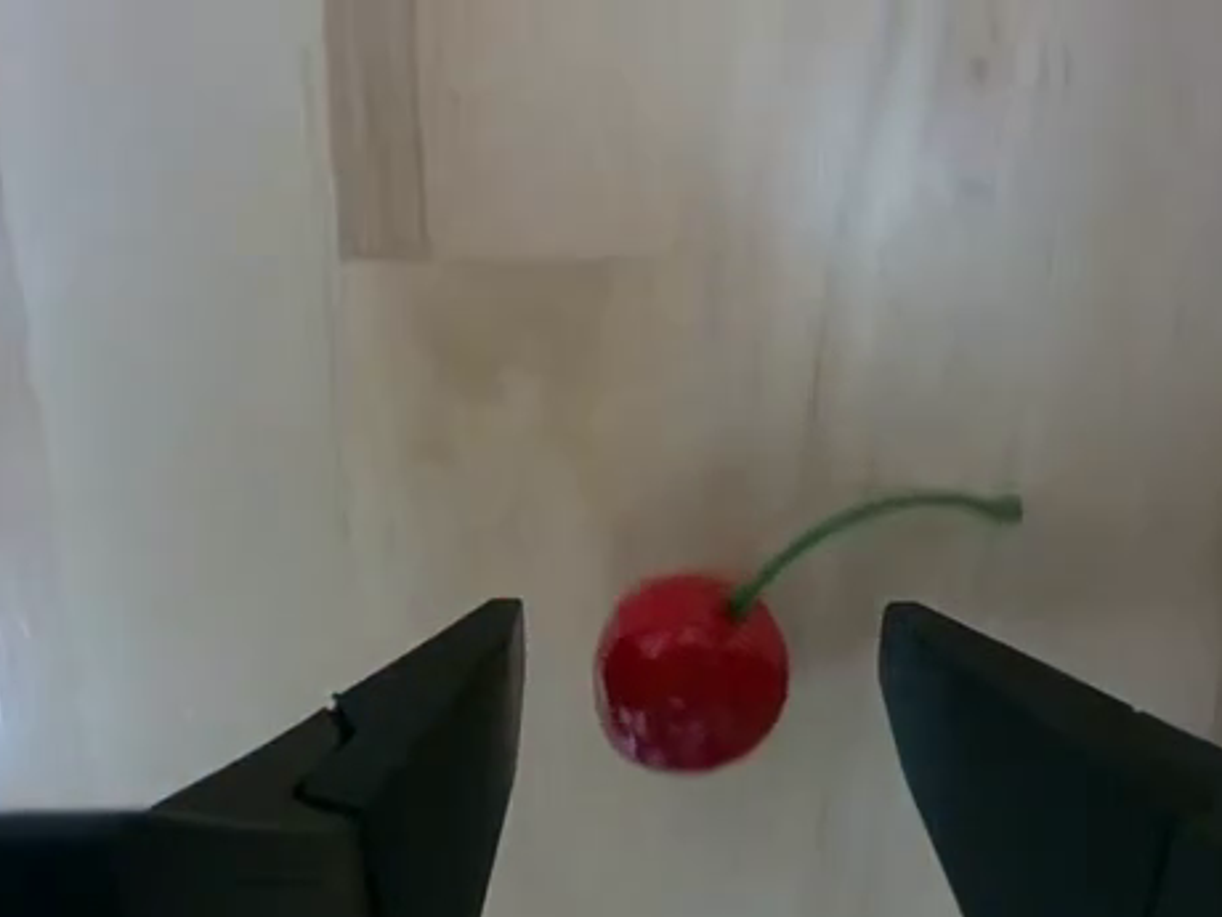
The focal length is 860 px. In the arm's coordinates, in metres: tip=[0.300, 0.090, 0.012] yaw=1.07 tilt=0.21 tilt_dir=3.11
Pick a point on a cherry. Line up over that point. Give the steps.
Cherry: pixel (692, 671)
Spot straight below the gripper: (707, 599)
Error right in the image ≈ -0.002 m
Error up in the image ≈ -0.009 m
Image right, in the arm's axes = (cos(yaw), sin(yaw)) = (cos(1.07), sin(1.07)) = (0.480, 0.877)
Image up, in the arm's axes = (-sin(yaw), cos(yaw)) = (-0.877, 0.480)
Move = error right · image right + error up · image up = -0.002 · (0.480, 0.877) + (-0.009) · (-0.877, 0.480) = (0.007, -0.006) m
Target = tip + move = (0.300, 0.090) + (0.007, -0.006) = (0.307, 0.084) m
Distance to move = √(0.007² + (-0.006)²) = 0.009 m
Lined up before the move (within 0.02 m)? 0.009 < 0.02, so yes
